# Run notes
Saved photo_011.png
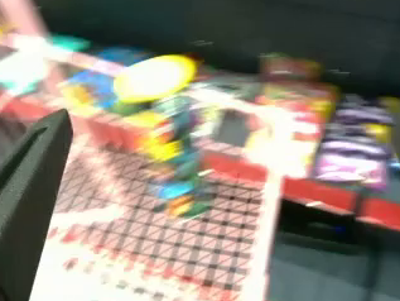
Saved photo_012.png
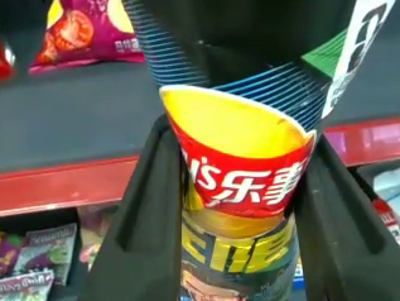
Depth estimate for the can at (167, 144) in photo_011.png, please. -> about 459mm
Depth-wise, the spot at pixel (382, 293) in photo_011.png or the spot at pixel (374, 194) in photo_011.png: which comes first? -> the spot at pixel (374, 194) in photo_011.png
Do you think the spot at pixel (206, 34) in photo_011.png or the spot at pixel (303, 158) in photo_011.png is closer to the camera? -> the spot at pixel (303, 158) in photo_011.png
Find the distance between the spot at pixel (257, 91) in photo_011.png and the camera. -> about 873mm
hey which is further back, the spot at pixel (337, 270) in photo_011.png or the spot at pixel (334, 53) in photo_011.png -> the spot at pixel (337, 270) in photo_011.png
